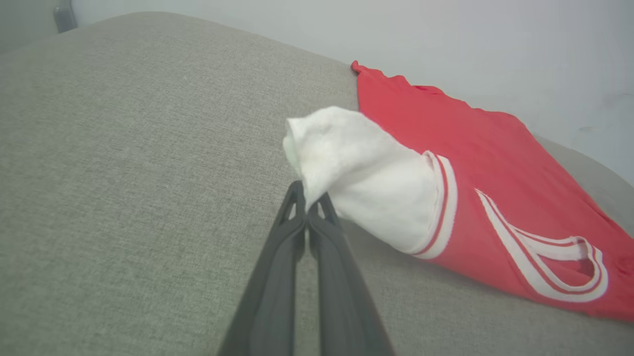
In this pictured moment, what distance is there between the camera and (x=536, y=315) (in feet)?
0.59

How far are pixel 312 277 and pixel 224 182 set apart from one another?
0.09 meters

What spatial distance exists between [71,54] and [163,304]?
284 millimetres

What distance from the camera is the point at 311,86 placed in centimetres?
30.8

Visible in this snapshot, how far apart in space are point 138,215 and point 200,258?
49 millimetres

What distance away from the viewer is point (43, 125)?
17.0cm

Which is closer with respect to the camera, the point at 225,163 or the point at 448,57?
the point at 225,163

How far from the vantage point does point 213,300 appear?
0.447ft

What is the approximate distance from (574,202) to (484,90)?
435 mm

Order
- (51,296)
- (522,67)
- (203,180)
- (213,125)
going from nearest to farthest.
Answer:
1. (51,296)
2. (203,180)
3. (213,125)
4. (522,67)

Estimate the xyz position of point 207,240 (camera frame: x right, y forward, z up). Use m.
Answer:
(-0.068, 0.154, -0.044)

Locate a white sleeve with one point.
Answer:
(367, 178)

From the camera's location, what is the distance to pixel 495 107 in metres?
0.66

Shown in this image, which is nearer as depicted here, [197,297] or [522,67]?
[197,297]

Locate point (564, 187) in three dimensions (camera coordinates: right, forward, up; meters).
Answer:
(0.344, 0.318, -0.024)

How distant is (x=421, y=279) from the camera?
6.86 inches

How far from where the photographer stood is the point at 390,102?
0.35 metres

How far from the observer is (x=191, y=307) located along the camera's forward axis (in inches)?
5.20
